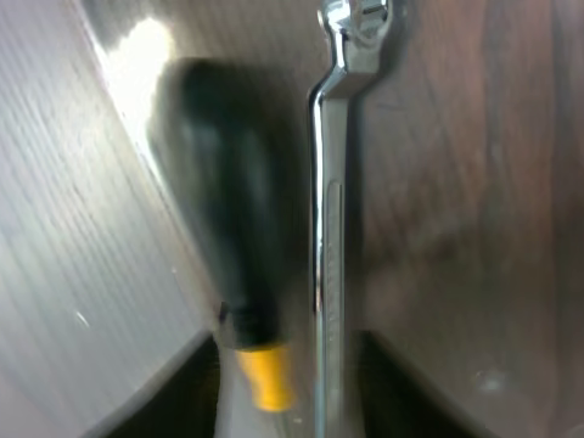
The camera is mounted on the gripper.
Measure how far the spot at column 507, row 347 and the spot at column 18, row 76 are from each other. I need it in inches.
About 7.1 inches
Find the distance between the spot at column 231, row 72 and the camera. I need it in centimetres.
About 11.3 centimetres
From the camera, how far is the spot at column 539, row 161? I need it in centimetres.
About 11.3 centimetres
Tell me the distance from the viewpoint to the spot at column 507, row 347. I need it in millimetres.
About 133 millimetres
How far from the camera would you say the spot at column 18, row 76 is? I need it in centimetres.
About 12.0 centimetres
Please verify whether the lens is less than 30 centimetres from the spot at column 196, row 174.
Yes
